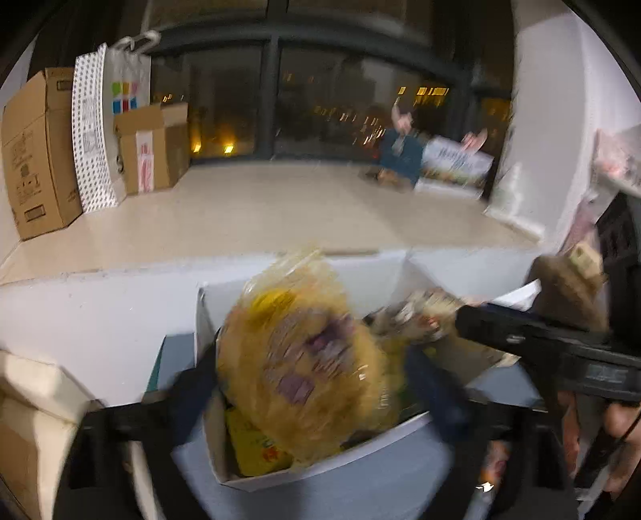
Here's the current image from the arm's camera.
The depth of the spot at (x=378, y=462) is 0.210 meters.
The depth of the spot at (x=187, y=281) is 0.277 meters.
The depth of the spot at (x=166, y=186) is 0.466 meters.
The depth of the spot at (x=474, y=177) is 0.615 meters.
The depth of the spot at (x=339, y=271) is 0.307 meters.
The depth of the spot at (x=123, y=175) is 0.411 meters.
